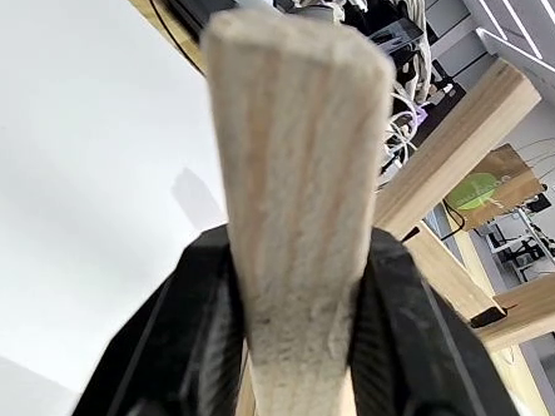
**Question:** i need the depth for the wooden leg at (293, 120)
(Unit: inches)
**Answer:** 2.1 in

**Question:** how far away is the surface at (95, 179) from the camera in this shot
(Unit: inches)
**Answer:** 10.5 in

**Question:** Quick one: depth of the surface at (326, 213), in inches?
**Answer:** 2.4 in

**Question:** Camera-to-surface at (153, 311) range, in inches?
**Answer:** 2.5 in

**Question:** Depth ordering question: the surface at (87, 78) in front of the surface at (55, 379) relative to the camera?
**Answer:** no

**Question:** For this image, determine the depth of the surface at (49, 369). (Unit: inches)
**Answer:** 7.1 in

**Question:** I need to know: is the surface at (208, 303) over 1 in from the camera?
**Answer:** yes

